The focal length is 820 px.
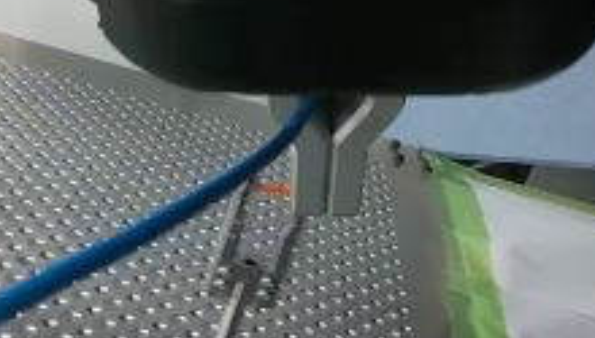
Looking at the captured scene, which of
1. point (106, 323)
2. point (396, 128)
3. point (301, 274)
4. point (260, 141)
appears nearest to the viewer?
point (106, 323)

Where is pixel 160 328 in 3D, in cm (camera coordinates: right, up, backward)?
(-8.1, -9.5, -48.7)

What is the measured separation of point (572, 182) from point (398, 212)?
0.697 metres

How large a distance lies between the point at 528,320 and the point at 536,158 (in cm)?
25.8

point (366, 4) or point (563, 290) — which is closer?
point (366, 4)

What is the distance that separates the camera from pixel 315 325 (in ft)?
1.735

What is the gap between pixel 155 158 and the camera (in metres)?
0.660

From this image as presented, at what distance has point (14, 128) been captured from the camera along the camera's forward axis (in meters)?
0.635

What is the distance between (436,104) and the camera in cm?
89.5

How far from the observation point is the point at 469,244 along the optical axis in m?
0.685

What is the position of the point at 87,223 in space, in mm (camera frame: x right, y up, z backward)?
(-143, -37, -555)

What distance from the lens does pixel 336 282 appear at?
580mm

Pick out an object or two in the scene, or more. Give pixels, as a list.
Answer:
- blue cable [47, 277]

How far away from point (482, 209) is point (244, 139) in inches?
8.88

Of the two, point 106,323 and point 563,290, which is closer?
point 106,323

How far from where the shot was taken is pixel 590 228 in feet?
2.597

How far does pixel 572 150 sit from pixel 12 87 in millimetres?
546

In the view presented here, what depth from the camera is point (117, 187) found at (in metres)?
0.605
